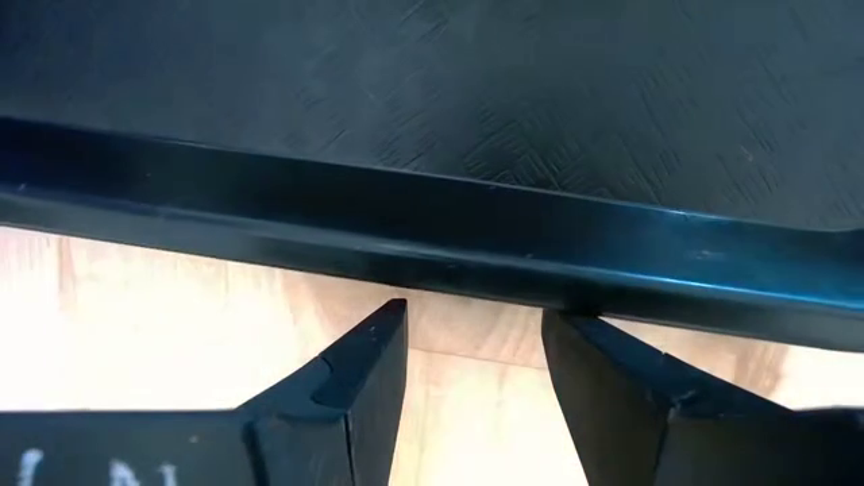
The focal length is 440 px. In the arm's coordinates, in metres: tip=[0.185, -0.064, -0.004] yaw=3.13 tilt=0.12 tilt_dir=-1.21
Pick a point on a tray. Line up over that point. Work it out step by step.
Tray: pixel (446, 95)
Spot straight below the gripper: (473, 305)
Offset right in the picture ~ -0.009 m
Offset up in the picture ~ 0.056 m
Picture right, in the arm's axes = (cos(yaw), sin(yaw)) = (cos(3.13), sin(3.13)) = (-1.000, 0.012)
Picture up, in the arm's axes = (-sin(yaw), cos(yaw)) = (-0.012, -1.000)
Move = offset right * picture right + offset up * picture up = -0.009 * (-1.000, 0.012) + 0.056 * (-0.012, -1.000) = (0.008, -0.056) m
Target = tip + move = (0.185, -0.064) + (0.008, -0.056) = (0.193, -0.120) m
Length of the move = sqrt(0.008**2 + (-0.056)**2) = 0.057 m
Lined up already (within 0.02 m)? 0.057 >= 0.02, so no
